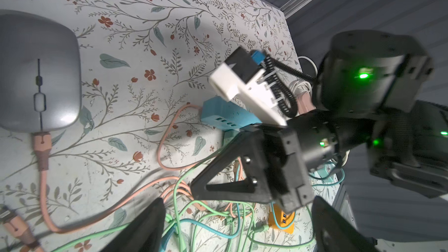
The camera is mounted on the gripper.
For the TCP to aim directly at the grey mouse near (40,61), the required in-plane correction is 0.182 m left and 0.056 m up.
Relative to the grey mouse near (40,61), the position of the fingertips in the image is lower.
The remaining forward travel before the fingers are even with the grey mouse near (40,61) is 0.094 m.
